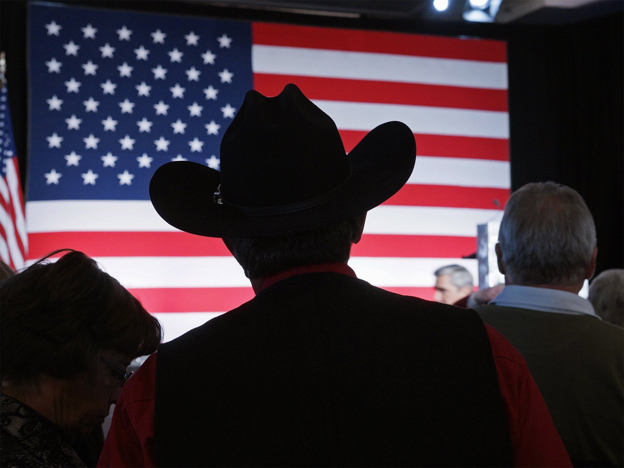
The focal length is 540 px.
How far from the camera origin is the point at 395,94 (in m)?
3.79

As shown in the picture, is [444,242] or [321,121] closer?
[321,121]

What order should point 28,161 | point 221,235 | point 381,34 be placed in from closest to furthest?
point 221,235 < point 28,161 < point 381,34

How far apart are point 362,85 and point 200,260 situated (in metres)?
1.63

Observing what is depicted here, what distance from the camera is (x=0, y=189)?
9.27ft

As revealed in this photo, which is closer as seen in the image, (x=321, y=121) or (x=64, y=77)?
(x=321, y=121)

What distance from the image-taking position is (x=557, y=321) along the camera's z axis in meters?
1.17

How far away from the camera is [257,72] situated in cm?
364

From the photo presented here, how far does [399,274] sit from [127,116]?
6.63 feet

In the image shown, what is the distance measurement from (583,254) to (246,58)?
2.89 meters

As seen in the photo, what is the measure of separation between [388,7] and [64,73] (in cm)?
230

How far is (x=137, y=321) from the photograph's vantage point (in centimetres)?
100

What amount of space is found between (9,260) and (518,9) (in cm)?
392

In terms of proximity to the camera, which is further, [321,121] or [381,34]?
[381,34]

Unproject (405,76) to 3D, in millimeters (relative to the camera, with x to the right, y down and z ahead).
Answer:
(662, -1111, 3824)

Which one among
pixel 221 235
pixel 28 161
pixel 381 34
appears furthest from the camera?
pixel 381 34

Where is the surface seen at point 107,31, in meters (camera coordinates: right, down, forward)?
(-1.27, -1.26, 3.38)

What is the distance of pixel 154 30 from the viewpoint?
3.47 m

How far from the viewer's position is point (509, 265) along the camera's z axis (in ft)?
4.12

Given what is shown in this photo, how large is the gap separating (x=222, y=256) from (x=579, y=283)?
2.50 m

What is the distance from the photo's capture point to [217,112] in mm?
3543

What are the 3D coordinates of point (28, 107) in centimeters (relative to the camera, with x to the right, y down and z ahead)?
(-169, -76, 325)

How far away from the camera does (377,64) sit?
12.4 feet
